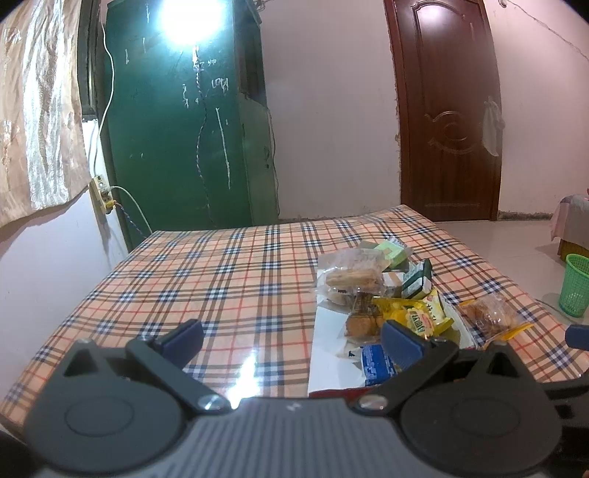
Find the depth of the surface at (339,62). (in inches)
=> 55.2 in
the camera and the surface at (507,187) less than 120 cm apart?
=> No
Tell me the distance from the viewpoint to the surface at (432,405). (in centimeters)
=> 5.3 cm
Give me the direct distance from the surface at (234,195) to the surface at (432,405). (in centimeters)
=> 98.1 cm
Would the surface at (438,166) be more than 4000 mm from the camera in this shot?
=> No
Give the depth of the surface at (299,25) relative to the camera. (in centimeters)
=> 128.3 cm
